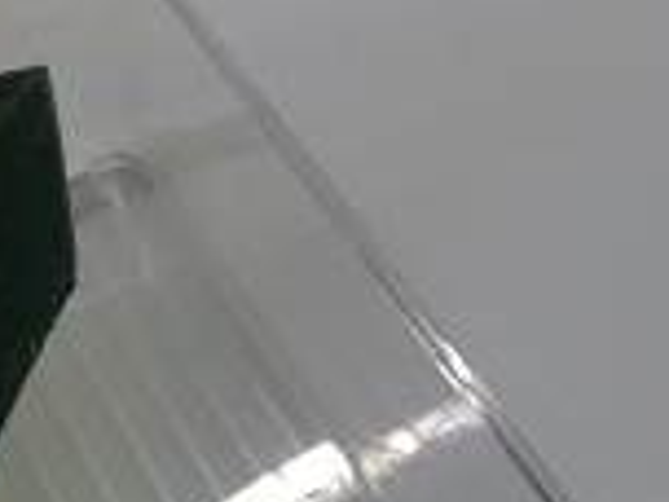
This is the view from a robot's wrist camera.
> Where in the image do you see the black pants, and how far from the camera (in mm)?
I don't see the black pants anywhere in the frame.
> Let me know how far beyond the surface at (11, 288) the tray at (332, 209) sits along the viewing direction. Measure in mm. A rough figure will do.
165 mm
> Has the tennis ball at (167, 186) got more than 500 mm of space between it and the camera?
I can't answer that: there isn't a tennis ball in the photo.
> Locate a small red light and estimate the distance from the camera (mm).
I don't see the small red light anywhere in the frame.
